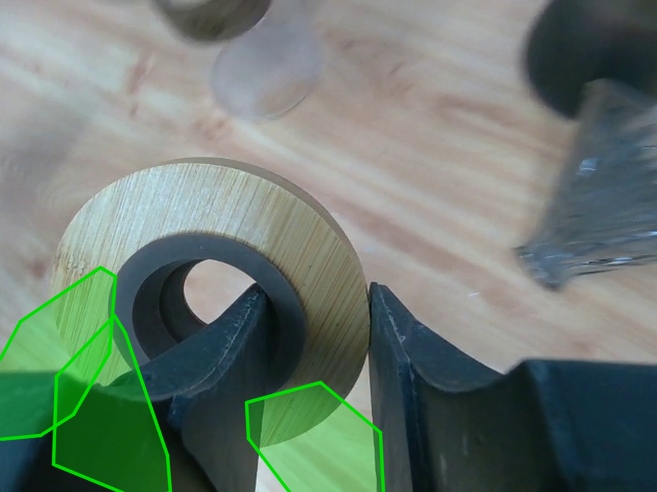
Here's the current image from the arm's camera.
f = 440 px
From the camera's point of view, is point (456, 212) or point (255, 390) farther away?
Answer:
Point (456, 212) is further away.
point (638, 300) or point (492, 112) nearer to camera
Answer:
Point (638, 300) is nearer the lens.
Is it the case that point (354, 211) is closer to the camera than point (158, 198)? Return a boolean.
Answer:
false
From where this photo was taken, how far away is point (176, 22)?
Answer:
Somewhere near 23.1 cm.
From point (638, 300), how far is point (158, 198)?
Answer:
Roughly 25.3 cm in a straight line.
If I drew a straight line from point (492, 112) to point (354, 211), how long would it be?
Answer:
About 10.9 cm, straight-line.
